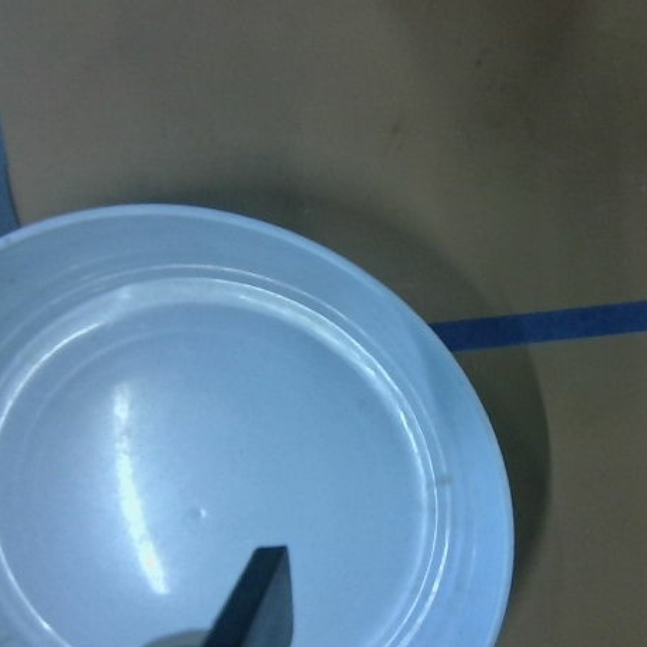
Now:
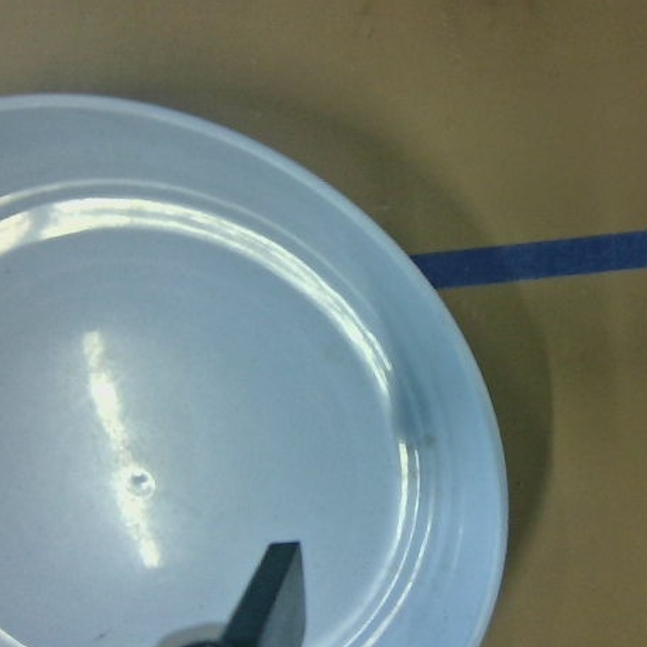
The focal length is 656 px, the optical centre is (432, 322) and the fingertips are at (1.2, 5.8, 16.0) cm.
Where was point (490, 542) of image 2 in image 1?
[499, 565]
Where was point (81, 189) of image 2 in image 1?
[159, 273]
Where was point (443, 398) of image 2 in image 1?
[458, 442]
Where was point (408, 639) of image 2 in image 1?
out of view
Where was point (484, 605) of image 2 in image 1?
[493, 621]
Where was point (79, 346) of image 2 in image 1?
[152, 400]
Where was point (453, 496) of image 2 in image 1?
[466, 527]
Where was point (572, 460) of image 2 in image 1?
[567, 495]
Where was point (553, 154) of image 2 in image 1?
[548, 242]
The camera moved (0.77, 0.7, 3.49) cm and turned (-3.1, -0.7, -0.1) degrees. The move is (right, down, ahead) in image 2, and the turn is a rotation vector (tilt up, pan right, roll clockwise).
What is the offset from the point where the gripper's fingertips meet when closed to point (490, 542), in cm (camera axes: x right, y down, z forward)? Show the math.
In image 1: (499, 565)
Lens distortion: small
With the camera's turn undone = (499, 565) rotated by (3.1, 0.7, 0.1) degrees = (505, 526)
Parallax in y = 526 − 542 = -16 px
Pixels from centre = 526 − 322 = 204 px
Depth = (focal length × move down − pixels from centre × move ahead) ÷ parallax = (656 × 0.7 − 204 × 3.49) ÷ (-16) = (459.2 − 711.96) ÷ (-16) = -252.76 ÷ (-16) = 15.8 cm
Right of the camera = (x − centre x) × depth ÷ focal length = (490 − 432) × 15.8 ÷ 656 = 1.4 cm
Down from the camera = (y − centre y) × depth ÷ focal length = (542 − 322) × 15.8 ÷ 656 = 5.3 cm
From the fingertips = (right, down, depth) − fingertips = (1.4, 5.3, 15.8) − (1.2, 5.8, 16.0) = (0.2, -0.5, -0.2) cm
Between the fingers? yes
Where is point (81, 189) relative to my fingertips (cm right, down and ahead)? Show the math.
In image 1: (159, 273)
Lens distortion: small
With the camera's turn undone = (159, 273) rotated by (3.1, 0.7, 0.1) degrees = (167, 237)
Parallax in x = 167 − 81 = 86 px
Pixels from centre = 167 − 432 = -265 px
Depth = (focal length × move right − pixels from centre × move ahead) ÷ parallax = (656 × 0.77 − (-265) × 3.49) ÷ 86 = (505.12 − (-924.85)) ÷ 86 = 1429.97 ÷ 86 = 16.6 cm
Right of the camera = (x − centre x) × depth ÷ focal length = (81 − 432) × 16.6 ÷ 656 = -8.9 cm
Down from the camera = (y − centre y) × depth ÷ focal length = (189 − 322) × 16.6 ÷ 656 = -3.4 cm
From the fingertips = (right, down, depth) − fingertips = (-8.9, -3.4, 16.6) − (1.2, 5.8, 16.0) = (-10.1, -9.2, 0.6) cm
Between the fingers? no
